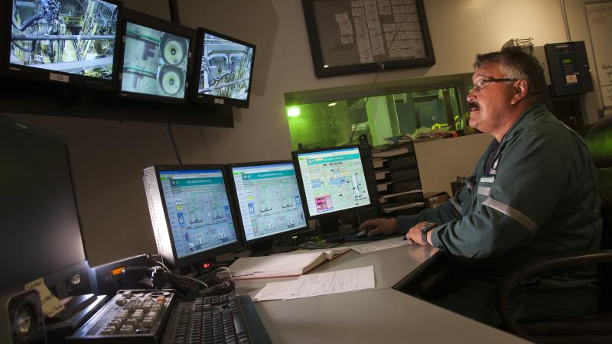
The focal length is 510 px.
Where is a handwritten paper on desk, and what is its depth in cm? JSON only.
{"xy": [319, 284], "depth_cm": 131.9}
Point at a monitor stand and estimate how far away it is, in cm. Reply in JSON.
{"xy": [269, 248], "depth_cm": 196.8}
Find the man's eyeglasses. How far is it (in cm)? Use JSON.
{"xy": [487, 81], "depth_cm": 174.9}
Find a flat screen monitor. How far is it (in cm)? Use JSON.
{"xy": [190, 212], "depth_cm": 160.1}
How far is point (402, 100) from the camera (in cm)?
285.5
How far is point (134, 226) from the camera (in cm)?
203.5
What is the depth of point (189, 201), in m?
1.611
